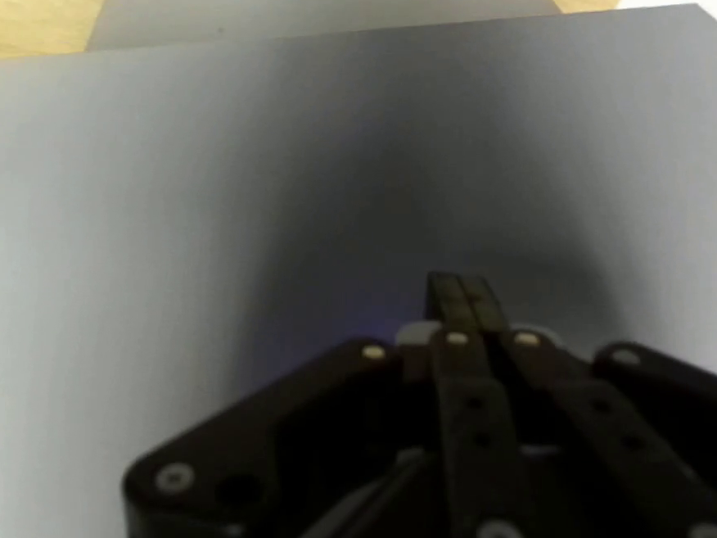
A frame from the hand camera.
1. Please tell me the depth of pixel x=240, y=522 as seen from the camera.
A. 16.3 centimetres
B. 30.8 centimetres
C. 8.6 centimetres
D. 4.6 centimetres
C
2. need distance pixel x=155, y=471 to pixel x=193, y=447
0.7 centimetres
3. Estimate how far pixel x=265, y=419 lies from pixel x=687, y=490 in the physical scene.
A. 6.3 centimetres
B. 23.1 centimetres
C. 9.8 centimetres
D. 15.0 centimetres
A
